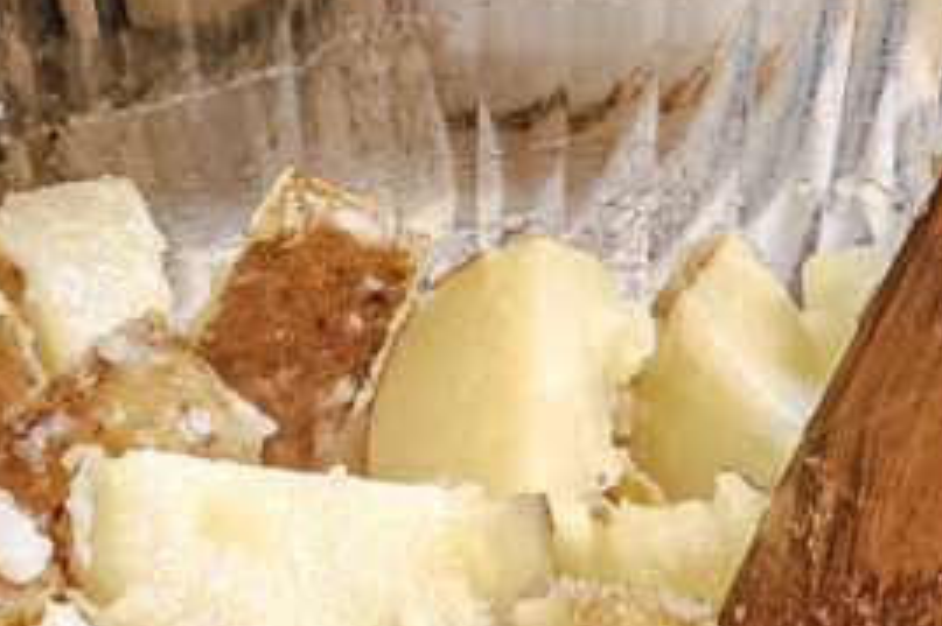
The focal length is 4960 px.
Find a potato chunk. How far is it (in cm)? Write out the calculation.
Pixel: (299, 592)
Endpoints: (75, 561), (506, 617)
Apparent span = sqrt((506 - 75)^2 + (617 - 561)^2) = 435 px
Real span: about 4.5 cm
Distance = focal length * real span / apparent span = 4960 * 4.5 / 435 = 51.3 cm
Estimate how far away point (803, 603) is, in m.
0.52
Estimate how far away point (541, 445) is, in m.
0.54
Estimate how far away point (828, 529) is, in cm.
52.0
